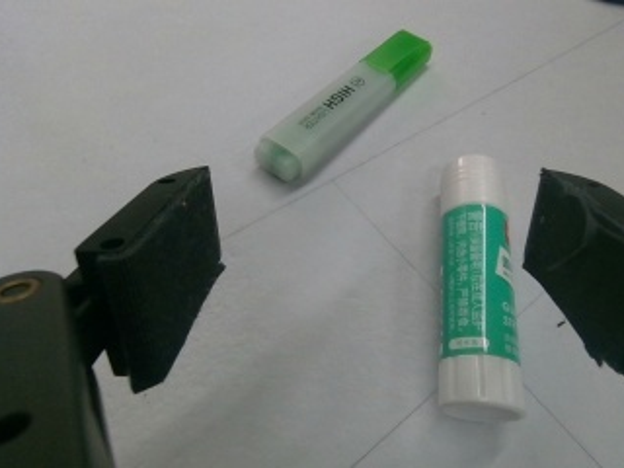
- After a horizontal flip of the picture, which one should I tell a viewer is the rightmost, the glue stick at (480,283) or the highlighter at (346,106)?
= the highlighter
- Suppose the image is rotated 180 degrees. Which of the highlighter at (346,106) or the glue stick at (480,283) would end up nearer the bottom edge?
= the highlighter
- Would lifting the glue stick at (480,283) straight up in the picture leave it on the right side of the image?
= yes
